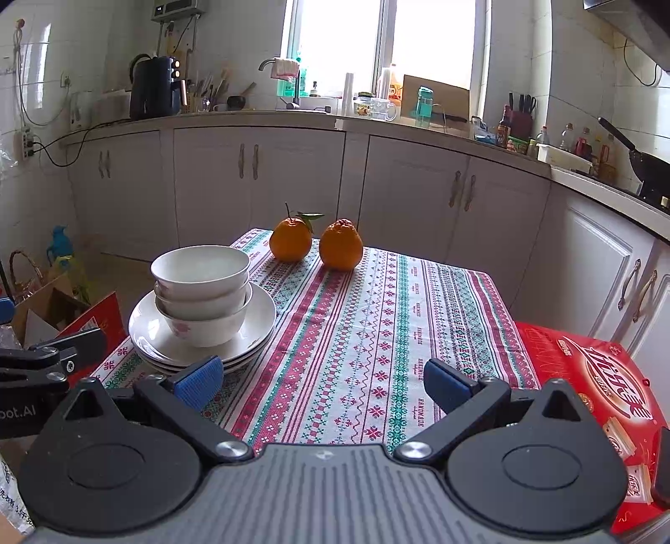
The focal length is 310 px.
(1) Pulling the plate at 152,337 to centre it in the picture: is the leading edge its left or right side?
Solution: Right
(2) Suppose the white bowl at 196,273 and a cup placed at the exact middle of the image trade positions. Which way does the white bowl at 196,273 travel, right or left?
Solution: Right
